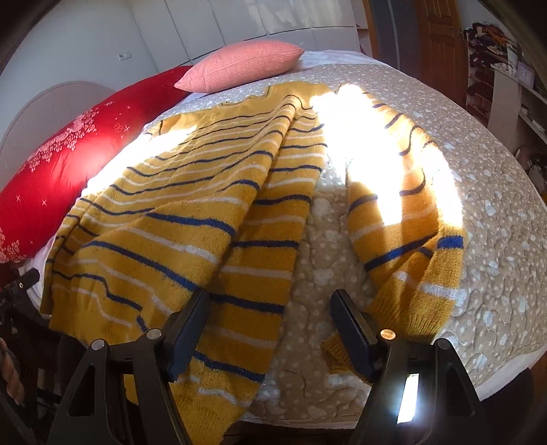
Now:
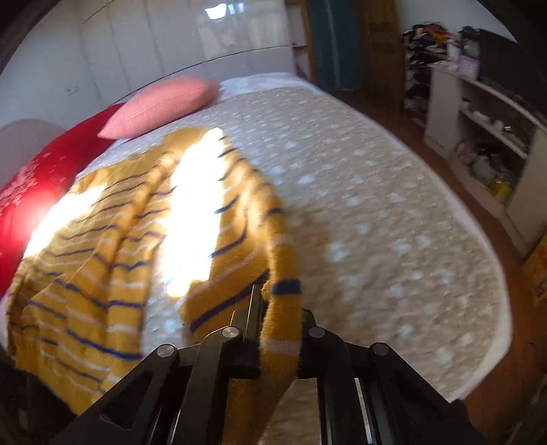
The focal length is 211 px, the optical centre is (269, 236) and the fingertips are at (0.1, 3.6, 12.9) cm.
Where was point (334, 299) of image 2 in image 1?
[496, 244]
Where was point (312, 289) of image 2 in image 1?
[485, 233]
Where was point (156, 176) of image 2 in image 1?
[293, 113]
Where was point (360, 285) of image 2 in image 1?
[507, 237]
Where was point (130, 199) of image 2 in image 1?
[273, 129]
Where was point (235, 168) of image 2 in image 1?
[397, 120]
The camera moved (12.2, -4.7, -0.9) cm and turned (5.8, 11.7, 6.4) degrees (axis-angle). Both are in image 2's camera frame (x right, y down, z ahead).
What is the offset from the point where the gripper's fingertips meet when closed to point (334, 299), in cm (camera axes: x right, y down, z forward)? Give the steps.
Same point in image 1: (496, 244)
Lens distortion: too large to triangulate
Estimated depth ~ 13.7 cm
Right of the camera ~ 4.5 cm
Down from the camera ~ 4.4 cm
Offset = (right, down, depth) - fingertips = (4.5, 4.4, 13.7) - (0.1, 3.6, 12.9) = (4.4, 0.8, 0.8) cm
Is that point where the fingertips would close? maybe
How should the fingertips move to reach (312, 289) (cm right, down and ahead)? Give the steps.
Same point in image 1: (485, 233)
Lens distortion: too large to triangulate
Estimated depth ~ 14.5 cm
Right of the camera ~ 3.1 cm
Down from the camera ~ 3.8 cm
Offset = (right, down, depth) - fingertips = (3.1, 3.8, 14.5) - (0.1, 3.6, 12.9) = (3.0, 0.2, 1.6) cm
Is that point where the fingertips would close? maybe
